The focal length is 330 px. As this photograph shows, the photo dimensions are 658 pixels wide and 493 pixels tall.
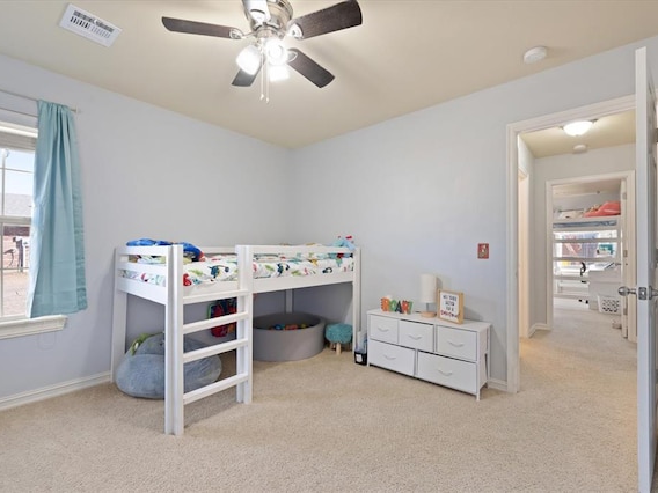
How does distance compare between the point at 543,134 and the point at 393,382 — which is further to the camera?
the point at 543,134

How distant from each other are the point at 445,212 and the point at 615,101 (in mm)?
1256

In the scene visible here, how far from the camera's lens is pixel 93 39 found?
6.36 ft

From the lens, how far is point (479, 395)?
92.3 inches

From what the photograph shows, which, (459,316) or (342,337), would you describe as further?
(342,337)

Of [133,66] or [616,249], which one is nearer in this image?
[133,66]

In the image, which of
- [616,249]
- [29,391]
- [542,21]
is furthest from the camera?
[616,249]

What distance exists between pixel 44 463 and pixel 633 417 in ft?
11.1

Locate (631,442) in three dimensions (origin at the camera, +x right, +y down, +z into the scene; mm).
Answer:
(1659, 1077, 1827)

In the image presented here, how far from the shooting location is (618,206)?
19.6ft

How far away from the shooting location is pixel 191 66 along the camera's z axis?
7.29 feet

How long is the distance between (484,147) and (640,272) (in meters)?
1.51

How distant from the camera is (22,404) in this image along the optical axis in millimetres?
2163

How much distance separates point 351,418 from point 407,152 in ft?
7.52

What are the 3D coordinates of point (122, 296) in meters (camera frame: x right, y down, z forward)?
(-1.67, 0.41, 2.60)

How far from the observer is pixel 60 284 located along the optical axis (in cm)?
226

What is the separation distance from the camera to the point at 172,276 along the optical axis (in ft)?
6.24

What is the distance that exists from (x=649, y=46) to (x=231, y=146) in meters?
3.29

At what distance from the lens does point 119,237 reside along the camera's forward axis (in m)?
2.64

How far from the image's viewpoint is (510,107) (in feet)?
8.23

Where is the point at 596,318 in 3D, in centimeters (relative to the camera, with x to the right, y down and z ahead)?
(402, 109, 501)

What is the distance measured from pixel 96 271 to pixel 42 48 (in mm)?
1531

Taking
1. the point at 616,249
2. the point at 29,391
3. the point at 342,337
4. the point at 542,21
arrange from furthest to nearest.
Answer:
the point at 616,249, the point at 342,337, the point at 29,391, the point at 542,21
